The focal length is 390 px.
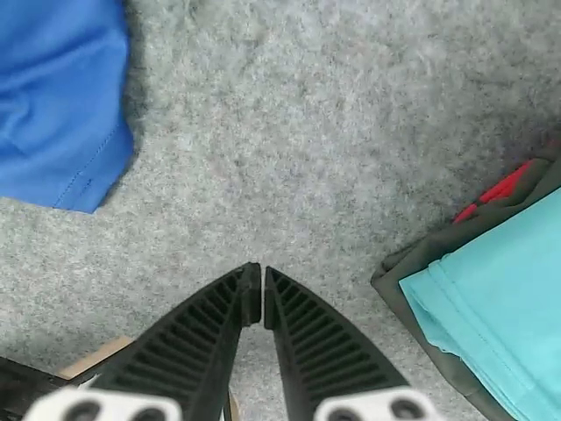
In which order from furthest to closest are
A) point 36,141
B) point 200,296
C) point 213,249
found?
point 213,249
point 36,141
point 200,296

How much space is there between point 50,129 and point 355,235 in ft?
0.58

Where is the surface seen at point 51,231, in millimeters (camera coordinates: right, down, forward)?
(-143, 12, 238)

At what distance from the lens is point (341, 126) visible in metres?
0.22

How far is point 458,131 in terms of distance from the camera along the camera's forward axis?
22.6 cm

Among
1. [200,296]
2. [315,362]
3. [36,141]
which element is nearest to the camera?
[315,362]

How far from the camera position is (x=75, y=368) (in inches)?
10.73

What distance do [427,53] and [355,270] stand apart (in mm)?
133

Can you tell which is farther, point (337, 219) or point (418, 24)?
point (337, 219)

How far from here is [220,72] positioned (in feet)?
0.69

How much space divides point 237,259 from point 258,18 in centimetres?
13.8

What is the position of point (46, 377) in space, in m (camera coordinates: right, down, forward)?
(-0.166, 0.114, 0.270)

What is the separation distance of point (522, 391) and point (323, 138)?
0.18m

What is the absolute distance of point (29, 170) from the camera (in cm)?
20.9

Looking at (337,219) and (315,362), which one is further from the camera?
(337,219)

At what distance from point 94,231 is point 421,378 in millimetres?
243

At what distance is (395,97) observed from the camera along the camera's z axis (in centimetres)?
21.9

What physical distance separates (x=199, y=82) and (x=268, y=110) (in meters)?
0.04

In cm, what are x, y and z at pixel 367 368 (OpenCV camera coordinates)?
(1.7, 3.5, 8.8)

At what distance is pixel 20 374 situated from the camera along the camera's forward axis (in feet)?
0.87

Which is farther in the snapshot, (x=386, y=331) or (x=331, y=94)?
(x=386, y=331)

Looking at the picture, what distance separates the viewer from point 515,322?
211mm

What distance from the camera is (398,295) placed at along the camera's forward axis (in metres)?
0.23
